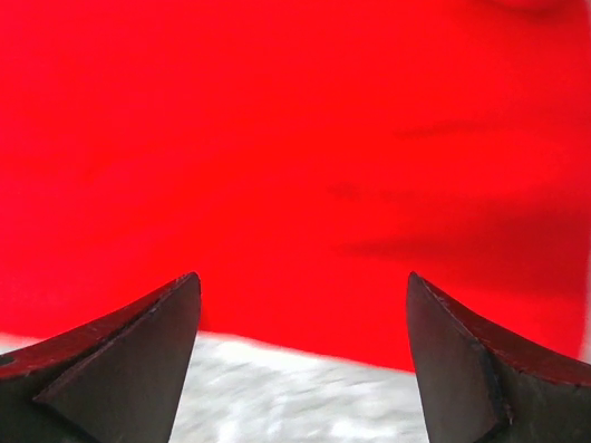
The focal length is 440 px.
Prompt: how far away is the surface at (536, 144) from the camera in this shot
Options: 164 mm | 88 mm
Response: 164 mm

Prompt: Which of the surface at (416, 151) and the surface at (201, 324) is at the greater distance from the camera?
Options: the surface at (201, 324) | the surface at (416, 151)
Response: the surface at (201, 324)

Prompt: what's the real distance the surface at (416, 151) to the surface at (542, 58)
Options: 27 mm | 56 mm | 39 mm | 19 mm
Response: 56 mm

